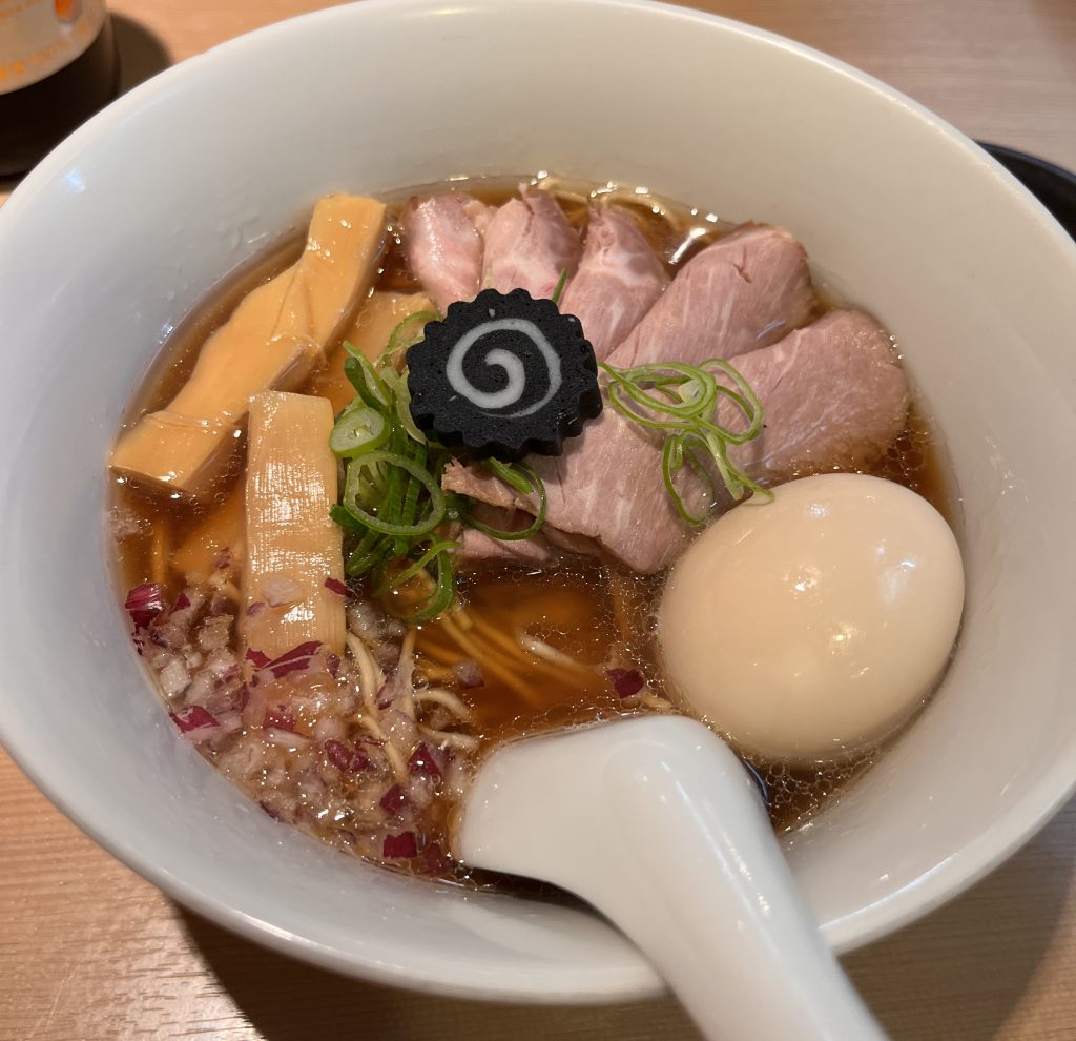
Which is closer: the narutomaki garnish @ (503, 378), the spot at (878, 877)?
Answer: The spot at (878, 877).
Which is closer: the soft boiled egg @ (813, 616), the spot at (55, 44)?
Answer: The soft boiled egg @ (813, 616).
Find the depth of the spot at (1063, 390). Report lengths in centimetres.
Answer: 22.5 centimetres.
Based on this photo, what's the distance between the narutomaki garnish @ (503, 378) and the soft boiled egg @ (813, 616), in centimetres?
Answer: 6.8 centimetres.
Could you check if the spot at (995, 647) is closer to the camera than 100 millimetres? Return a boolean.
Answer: False
